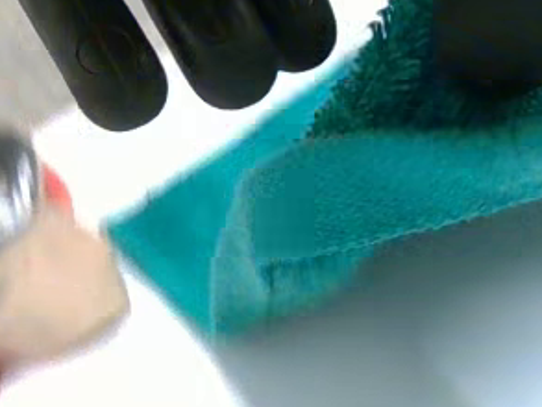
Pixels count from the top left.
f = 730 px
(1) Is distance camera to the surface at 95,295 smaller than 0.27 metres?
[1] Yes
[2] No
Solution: 2
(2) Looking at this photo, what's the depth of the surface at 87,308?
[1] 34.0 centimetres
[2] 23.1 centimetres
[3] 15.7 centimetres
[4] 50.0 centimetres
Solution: 1
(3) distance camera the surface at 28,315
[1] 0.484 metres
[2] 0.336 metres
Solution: 2
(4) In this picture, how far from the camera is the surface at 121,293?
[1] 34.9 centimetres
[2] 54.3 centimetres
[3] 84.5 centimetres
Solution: 1
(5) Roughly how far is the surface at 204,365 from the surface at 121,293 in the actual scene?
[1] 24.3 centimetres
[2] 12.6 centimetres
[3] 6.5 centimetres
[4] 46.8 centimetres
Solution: 3
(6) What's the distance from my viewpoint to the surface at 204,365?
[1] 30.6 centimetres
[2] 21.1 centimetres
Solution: 1
